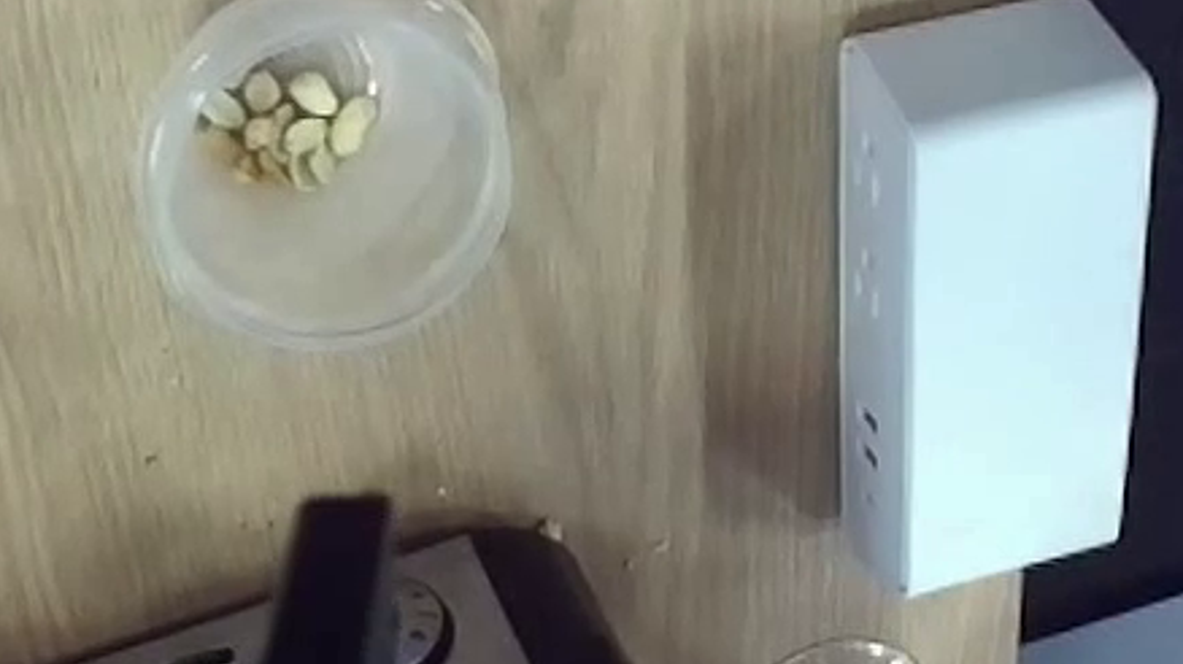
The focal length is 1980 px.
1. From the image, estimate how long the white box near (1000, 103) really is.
I'd guess 18.3 centimeters.
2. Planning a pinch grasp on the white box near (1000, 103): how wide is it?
9.1 centimeters or so.
